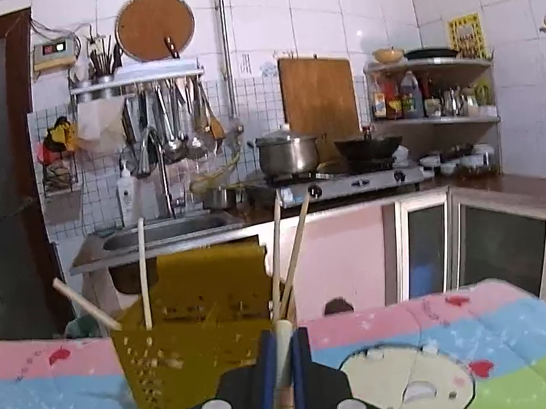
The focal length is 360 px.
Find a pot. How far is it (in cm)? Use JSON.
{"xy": [284, 153], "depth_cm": 138.1}
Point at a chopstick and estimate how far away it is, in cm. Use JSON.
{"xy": [101, 316], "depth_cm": 27.2}
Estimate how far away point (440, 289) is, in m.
1.641
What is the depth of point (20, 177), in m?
1.311
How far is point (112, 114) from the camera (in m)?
1.305
